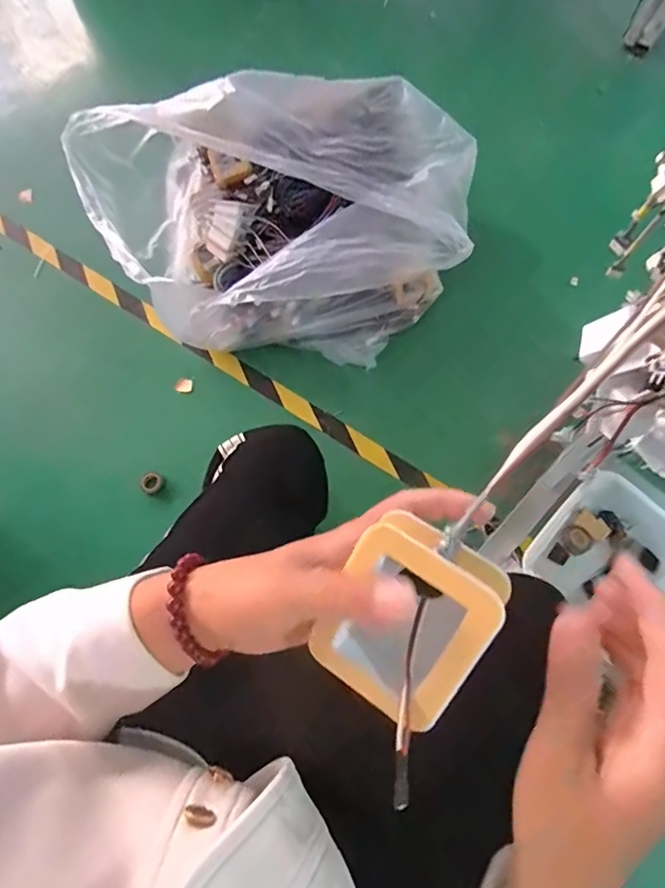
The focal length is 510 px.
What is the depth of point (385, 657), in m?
0.21
